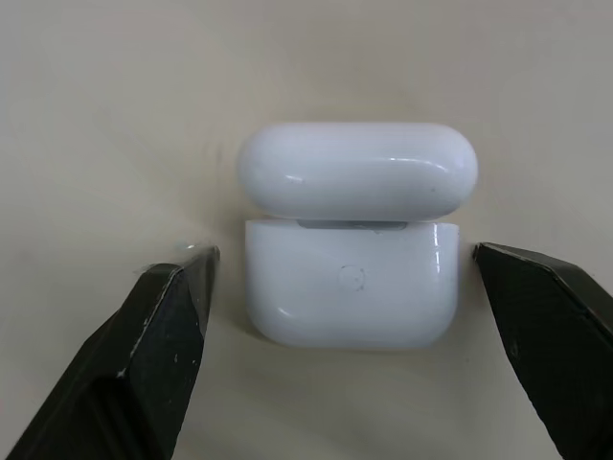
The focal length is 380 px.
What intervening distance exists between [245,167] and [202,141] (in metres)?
0.041

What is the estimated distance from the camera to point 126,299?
68mm

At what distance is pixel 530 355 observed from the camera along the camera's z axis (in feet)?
0.248

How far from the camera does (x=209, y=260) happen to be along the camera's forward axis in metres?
0.090

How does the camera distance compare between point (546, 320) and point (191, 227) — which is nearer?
point (546, 320)

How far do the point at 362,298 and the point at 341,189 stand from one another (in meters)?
0.024

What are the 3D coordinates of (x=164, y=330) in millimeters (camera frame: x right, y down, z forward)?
(-24, 17, 67)

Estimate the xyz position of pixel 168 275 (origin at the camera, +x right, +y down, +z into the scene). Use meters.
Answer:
(-0.026, 0.008, 0.073)

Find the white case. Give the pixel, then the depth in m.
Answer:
(351, 240), 0.083 m

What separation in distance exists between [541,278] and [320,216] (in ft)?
0.148

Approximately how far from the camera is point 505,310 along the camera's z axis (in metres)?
0.083

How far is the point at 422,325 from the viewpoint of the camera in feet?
0.268

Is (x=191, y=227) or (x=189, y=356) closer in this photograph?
(x=189, y=356)

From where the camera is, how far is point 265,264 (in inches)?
3.37

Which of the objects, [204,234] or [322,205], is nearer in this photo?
[322,205]

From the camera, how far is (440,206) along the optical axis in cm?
7.8

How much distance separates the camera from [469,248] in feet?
0.333

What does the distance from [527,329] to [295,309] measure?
4.8cm
